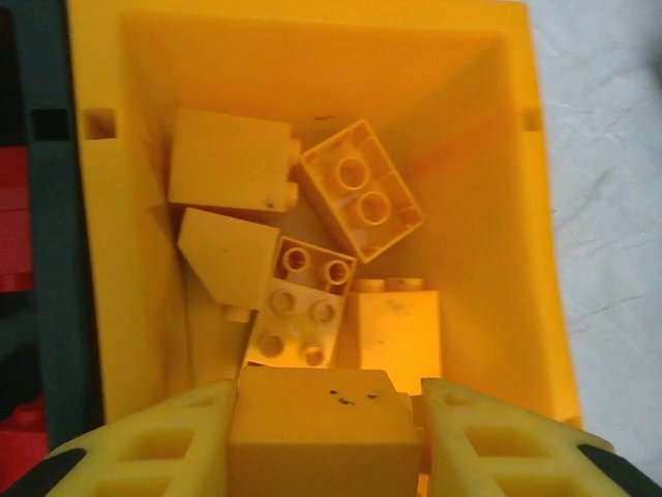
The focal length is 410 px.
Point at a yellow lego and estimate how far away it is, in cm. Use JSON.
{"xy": [350, 180], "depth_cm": 16.0}
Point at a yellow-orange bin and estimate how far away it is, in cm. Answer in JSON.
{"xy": [438, 72], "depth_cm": 12.8}
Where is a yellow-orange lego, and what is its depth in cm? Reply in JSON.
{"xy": [316, 432], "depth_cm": 7.7}
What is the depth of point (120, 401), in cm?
8.5
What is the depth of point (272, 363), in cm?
14.8
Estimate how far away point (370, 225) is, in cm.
15.5
